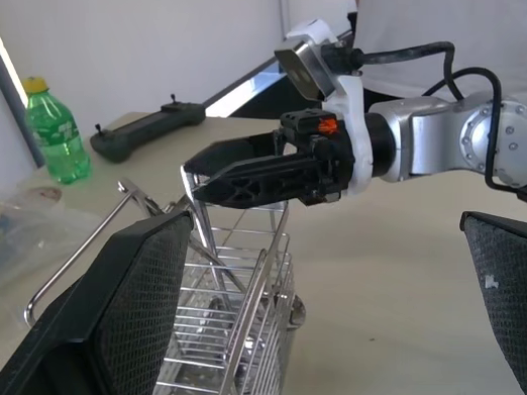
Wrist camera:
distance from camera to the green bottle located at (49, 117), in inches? 22.6 in
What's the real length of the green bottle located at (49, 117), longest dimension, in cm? 15.8 cm
